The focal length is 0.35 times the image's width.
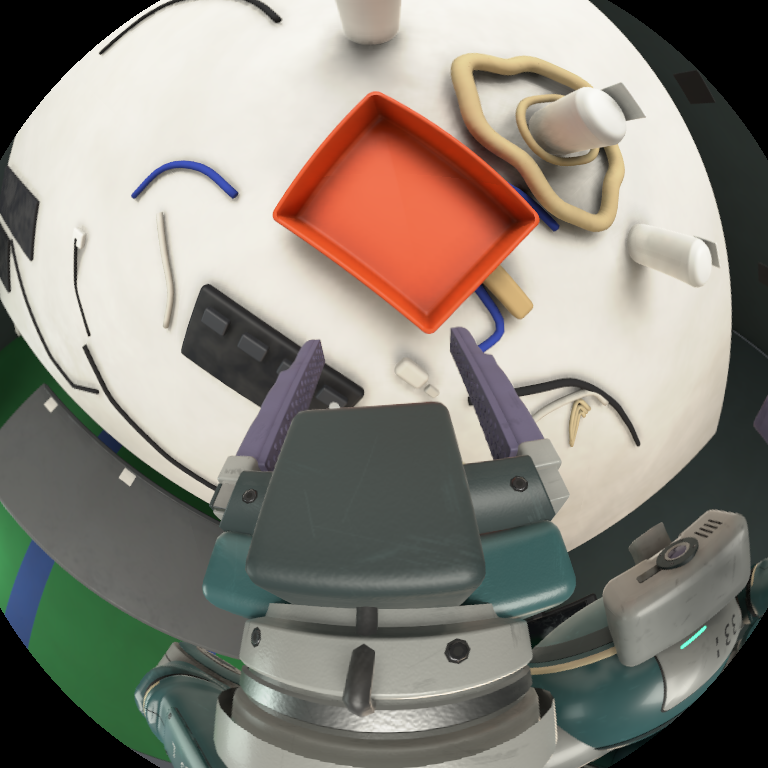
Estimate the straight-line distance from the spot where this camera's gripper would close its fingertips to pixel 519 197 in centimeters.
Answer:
20.7

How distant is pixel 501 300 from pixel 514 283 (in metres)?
0.028

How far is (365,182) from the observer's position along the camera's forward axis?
0.246 meters

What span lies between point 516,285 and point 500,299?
2.8 centimetres

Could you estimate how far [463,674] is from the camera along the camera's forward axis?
1.9cm

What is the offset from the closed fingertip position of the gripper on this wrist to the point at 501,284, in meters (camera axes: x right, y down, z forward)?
(0.143, -0.098, 0.126)

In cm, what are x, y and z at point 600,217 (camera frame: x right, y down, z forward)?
(29.3, -22.5, 22.7)

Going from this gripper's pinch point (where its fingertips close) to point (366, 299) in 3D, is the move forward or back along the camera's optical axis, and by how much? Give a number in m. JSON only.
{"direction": "forward", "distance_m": 0.175}

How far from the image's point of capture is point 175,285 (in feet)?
1.030

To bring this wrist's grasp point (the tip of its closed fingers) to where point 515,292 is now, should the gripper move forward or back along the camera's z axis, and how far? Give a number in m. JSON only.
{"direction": "forward", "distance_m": 0.128}

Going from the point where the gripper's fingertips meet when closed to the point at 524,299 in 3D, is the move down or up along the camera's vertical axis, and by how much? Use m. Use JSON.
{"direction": "up", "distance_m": 0.083}

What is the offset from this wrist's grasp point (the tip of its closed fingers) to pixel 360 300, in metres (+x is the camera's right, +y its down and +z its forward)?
(-0.032, -0.086, 0.175)

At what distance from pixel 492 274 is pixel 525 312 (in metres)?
0.068

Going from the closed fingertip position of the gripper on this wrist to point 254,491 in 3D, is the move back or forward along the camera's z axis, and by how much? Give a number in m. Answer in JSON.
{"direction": "back", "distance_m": 0.107}

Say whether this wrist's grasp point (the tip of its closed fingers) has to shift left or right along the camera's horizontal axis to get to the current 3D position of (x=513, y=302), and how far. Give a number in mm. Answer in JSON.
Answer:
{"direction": "right", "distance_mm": 163}

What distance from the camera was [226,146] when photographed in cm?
20.8

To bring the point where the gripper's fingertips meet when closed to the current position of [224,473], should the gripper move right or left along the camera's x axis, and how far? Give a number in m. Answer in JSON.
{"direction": "left", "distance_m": 0.054}

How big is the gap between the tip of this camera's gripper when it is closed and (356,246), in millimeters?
186

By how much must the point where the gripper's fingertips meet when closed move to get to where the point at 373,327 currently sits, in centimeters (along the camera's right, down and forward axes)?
(-1.6, -5.3, 19.7)

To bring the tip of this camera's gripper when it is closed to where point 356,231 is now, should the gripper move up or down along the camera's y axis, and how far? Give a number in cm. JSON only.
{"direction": "up", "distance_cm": 15.4}
